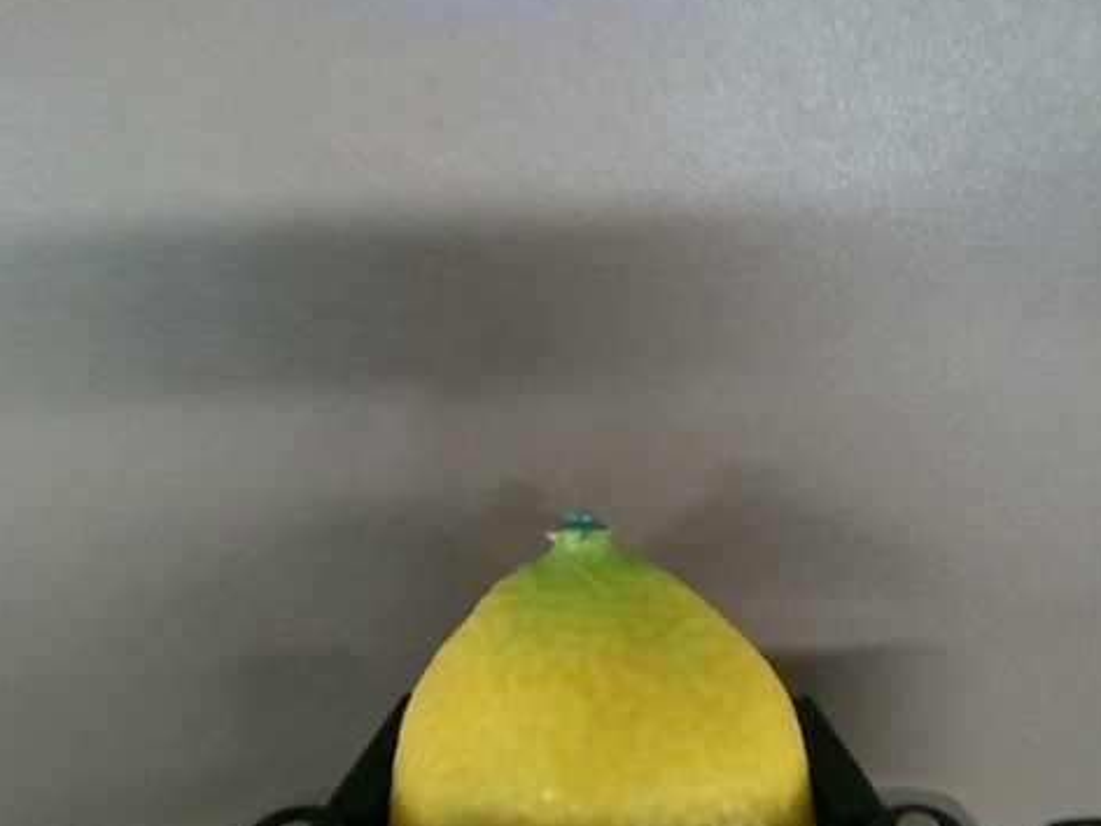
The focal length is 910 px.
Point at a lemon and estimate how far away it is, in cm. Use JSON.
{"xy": [602, 796], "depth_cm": 10.7}
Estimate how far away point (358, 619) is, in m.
0.163
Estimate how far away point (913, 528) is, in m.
0.158
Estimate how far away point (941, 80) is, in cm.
14.2
